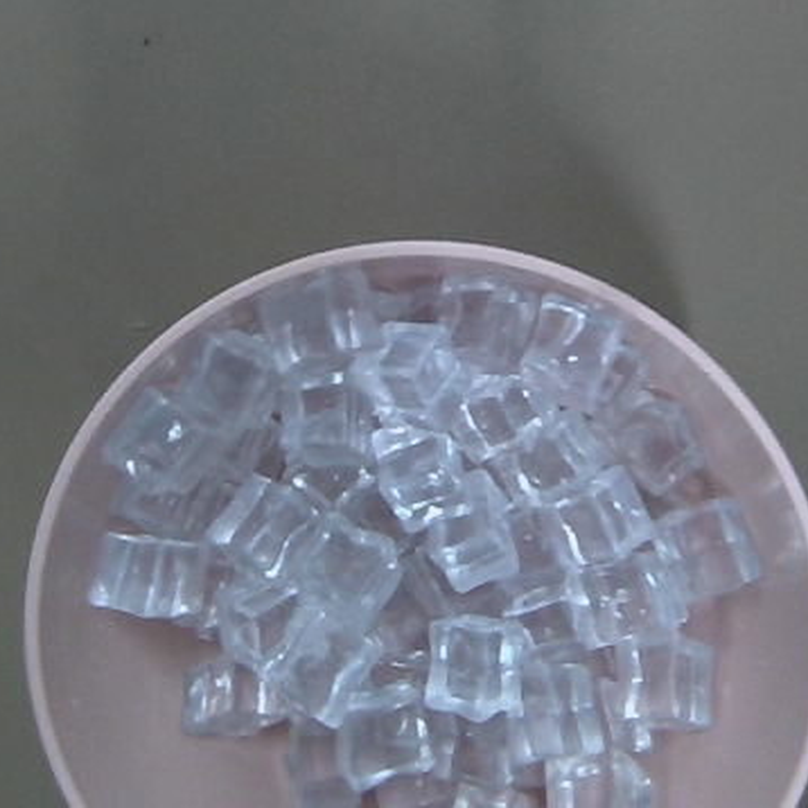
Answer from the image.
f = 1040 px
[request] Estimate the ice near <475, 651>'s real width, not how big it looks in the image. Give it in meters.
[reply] ~0.024 meters
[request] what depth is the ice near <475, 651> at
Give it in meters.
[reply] ~0.291 meters
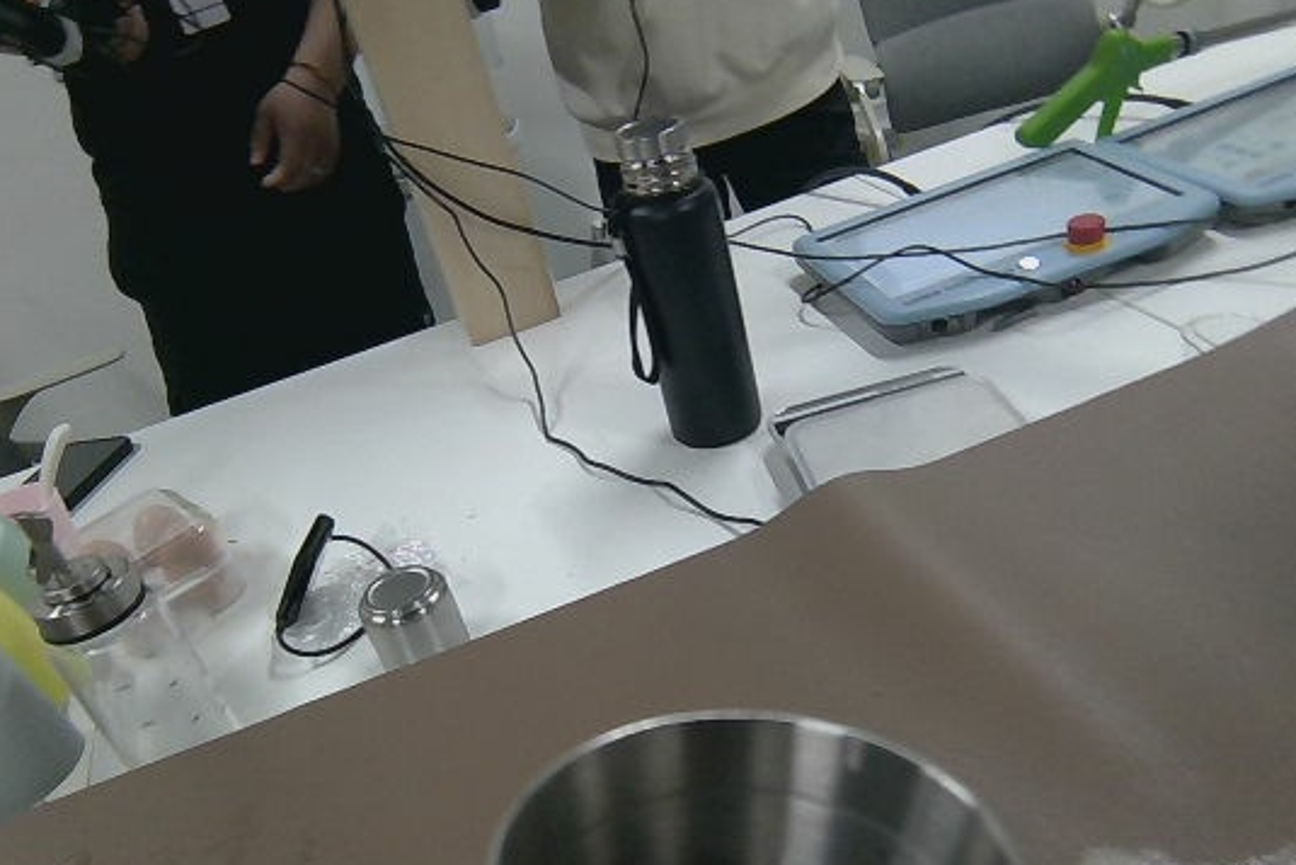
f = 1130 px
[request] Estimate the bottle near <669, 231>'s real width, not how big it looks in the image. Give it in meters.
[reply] ~0.070 meters
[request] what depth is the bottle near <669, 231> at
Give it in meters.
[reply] ~0.746 meters
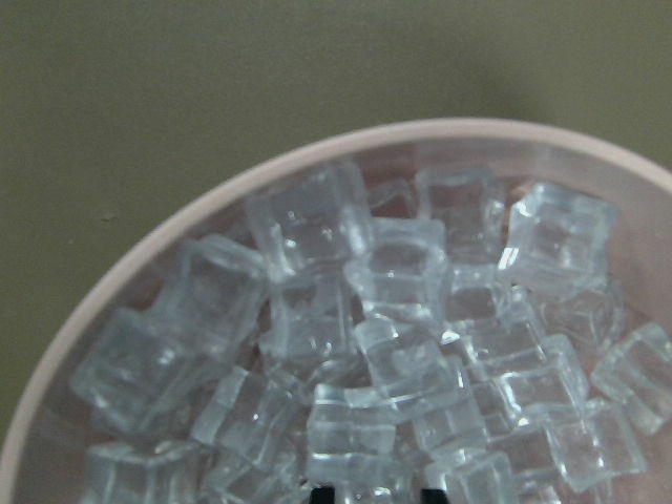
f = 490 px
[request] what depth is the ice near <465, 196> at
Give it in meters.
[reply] ~0.129 meters
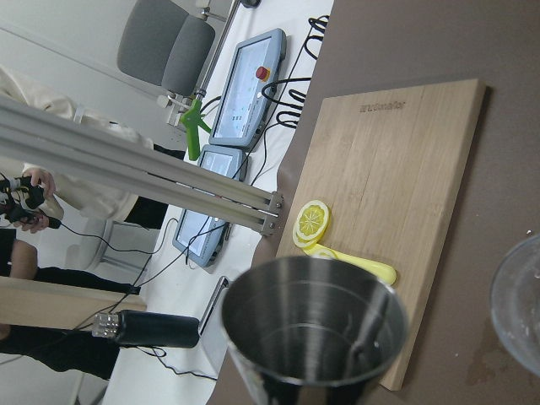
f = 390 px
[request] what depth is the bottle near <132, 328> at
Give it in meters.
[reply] ~0.820 meters
